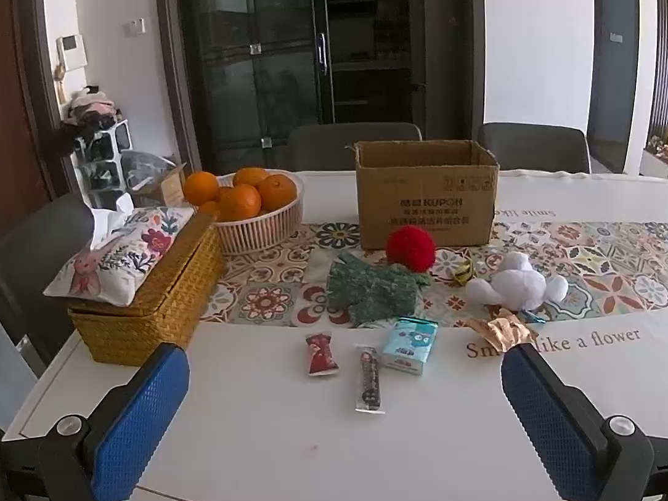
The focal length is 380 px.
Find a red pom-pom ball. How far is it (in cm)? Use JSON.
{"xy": [411, 246], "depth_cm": 54.8}
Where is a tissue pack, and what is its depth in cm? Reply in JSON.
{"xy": [410, 344], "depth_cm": 42.5}
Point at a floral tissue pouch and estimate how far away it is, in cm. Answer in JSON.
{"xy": [122, 260], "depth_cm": 40.9}
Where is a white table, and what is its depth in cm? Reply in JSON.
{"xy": [288, 467], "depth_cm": 32.3}
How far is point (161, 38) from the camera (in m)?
1.560
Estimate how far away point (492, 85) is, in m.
1.577
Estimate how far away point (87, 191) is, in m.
1.780
